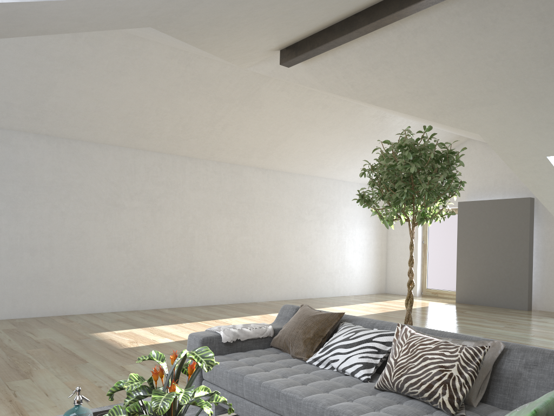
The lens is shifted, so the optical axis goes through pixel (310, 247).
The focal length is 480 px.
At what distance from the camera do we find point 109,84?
6568 mm

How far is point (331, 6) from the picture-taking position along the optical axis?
177 inches

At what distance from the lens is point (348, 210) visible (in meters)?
11.6

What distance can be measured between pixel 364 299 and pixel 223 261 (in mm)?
3440

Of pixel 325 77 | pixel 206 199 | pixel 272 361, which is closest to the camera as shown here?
pixel 272 361

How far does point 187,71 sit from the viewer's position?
262 inches

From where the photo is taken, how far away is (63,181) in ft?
24.6

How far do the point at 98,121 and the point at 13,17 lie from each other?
490 centimetres

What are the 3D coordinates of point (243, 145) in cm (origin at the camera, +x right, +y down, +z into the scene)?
(-124, -189, 893)

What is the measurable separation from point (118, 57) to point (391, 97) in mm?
3579

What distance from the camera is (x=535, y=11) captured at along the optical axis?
448 centimetres

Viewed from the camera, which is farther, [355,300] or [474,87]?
[355,300]

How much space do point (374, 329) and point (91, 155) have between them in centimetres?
647

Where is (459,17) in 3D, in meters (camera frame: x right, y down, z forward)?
(1.50, -2.31, 4.82)

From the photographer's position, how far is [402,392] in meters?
2.41

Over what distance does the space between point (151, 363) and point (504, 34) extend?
4793 mm

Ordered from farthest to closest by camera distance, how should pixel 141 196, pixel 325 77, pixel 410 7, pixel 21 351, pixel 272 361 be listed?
pixel 141 196, pixel 325 77, pixel 21 351, pixel 410 7, pixel 272 361

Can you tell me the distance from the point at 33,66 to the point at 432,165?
528 centimetres

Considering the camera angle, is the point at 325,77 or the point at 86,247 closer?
the point at 325,77

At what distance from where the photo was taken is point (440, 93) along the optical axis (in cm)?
606

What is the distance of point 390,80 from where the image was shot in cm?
612

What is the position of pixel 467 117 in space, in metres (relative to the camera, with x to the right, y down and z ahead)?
(2.08, -1.72, 6.37)
